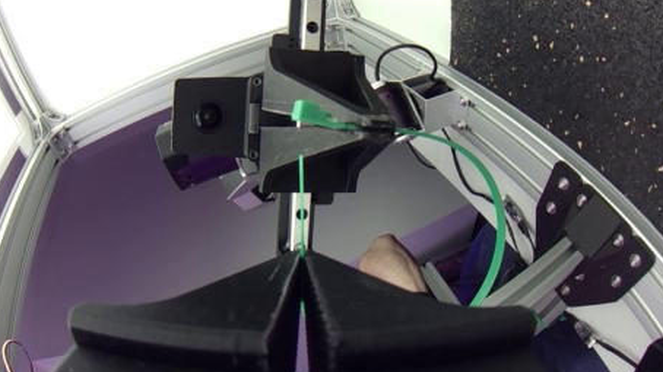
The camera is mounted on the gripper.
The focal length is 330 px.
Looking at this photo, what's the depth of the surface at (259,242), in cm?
165.1 cm

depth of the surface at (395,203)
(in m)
1.685 m

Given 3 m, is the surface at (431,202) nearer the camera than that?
yes

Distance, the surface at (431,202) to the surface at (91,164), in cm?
276.0 cm

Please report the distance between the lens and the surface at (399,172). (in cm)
183.1 cm

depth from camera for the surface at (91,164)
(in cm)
239.6 cm

